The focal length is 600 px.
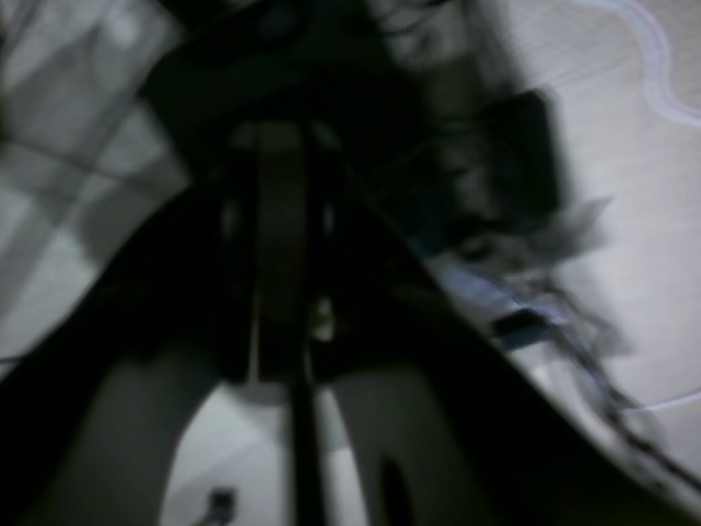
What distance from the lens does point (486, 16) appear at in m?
0.20

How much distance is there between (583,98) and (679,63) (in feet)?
0.11

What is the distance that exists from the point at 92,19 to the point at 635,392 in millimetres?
294

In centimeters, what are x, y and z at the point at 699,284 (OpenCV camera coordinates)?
(15.0, 0.9, 28.0)

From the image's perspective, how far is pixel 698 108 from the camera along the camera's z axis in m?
0.23

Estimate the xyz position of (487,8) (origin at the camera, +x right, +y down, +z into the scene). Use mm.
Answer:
(45, -86, 200)

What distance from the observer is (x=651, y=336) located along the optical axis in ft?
0.96

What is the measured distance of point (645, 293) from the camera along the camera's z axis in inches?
10.98

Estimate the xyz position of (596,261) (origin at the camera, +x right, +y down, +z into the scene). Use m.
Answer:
(0.102, -0.001, 0.266)

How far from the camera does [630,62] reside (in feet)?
0.71

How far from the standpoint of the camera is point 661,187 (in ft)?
0.81

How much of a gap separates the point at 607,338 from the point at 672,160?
0.09 m

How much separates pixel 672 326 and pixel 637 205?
0.239 ft

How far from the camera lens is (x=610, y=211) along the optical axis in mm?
251

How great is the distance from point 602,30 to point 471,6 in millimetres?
46

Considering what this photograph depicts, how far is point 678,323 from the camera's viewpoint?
291mm

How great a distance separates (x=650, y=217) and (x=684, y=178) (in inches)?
0.75

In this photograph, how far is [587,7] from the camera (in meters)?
0.20
